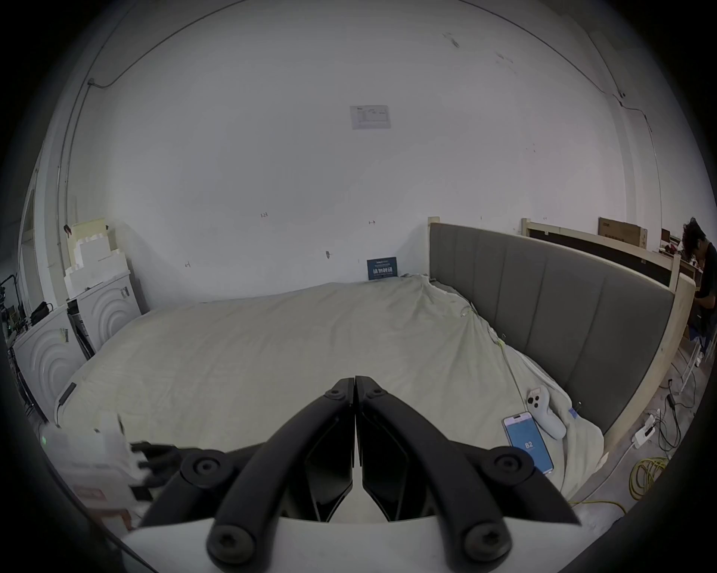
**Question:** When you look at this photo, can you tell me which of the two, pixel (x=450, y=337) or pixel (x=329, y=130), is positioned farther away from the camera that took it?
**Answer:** Pixel (x=329, y=130).

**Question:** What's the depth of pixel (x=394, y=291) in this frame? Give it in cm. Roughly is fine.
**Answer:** 101 cm.

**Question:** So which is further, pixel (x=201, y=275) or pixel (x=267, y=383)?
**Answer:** Pixel (x=201, y=275).

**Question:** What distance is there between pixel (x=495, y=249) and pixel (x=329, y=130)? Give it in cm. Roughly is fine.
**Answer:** 105 cm.

